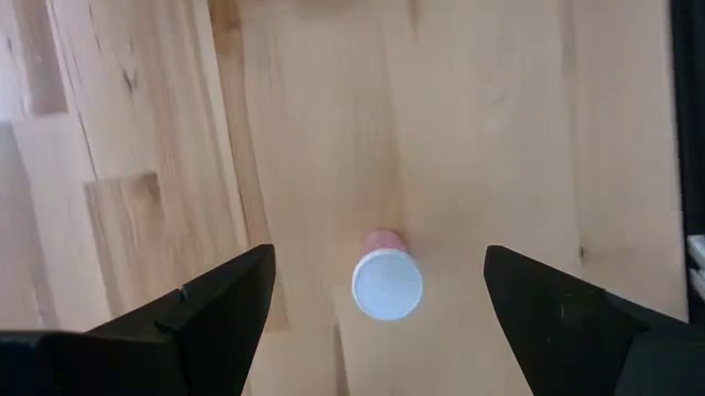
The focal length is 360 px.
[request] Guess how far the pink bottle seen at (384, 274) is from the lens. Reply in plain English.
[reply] It's about 13.1 centimeters away.
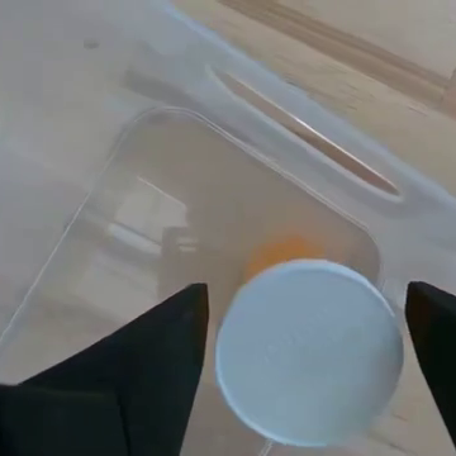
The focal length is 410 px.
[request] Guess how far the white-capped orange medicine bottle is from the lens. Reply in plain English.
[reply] It's about 9.8 centimeters away.
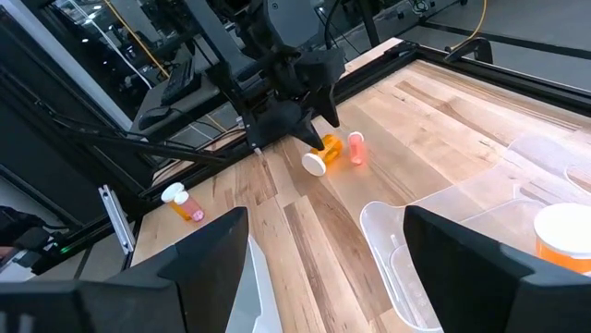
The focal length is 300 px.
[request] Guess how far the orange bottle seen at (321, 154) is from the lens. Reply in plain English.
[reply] It's about 50.0 centimeters away.
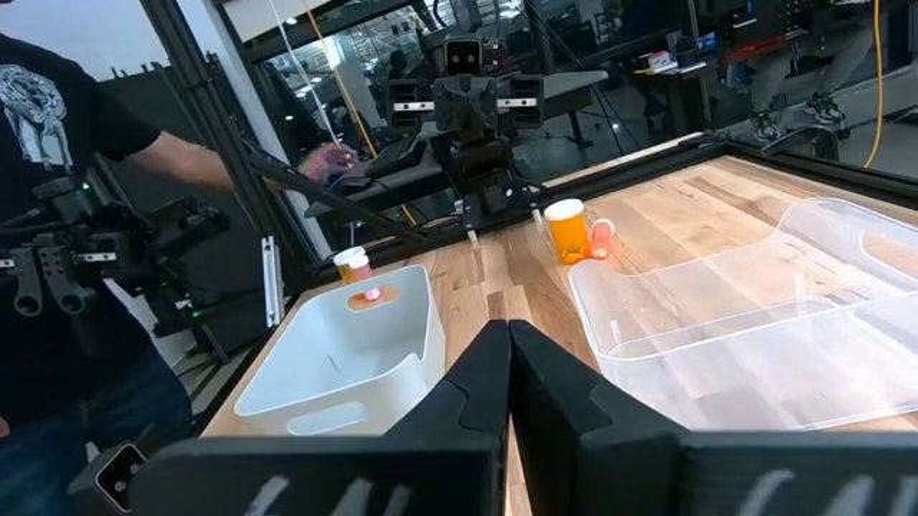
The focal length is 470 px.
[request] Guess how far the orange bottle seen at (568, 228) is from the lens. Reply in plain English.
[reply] It's about 53.8 centimeters away.
